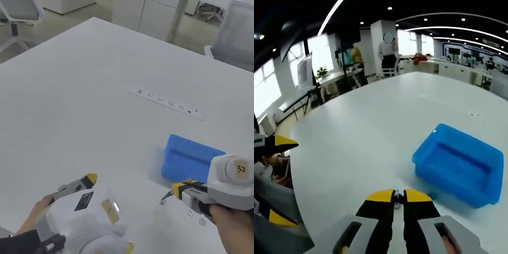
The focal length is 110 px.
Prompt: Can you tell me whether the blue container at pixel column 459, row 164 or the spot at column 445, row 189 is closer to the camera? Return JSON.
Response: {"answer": "spot at column 445, row 189"}

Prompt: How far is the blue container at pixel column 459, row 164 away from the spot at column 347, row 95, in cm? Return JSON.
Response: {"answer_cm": 64.9}

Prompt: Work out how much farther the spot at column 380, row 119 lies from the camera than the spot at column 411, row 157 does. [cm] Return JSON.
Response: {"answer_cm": 13.7}

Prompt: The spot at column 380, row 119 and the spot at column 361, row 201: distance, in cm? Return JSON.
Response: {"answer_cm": 25.8}

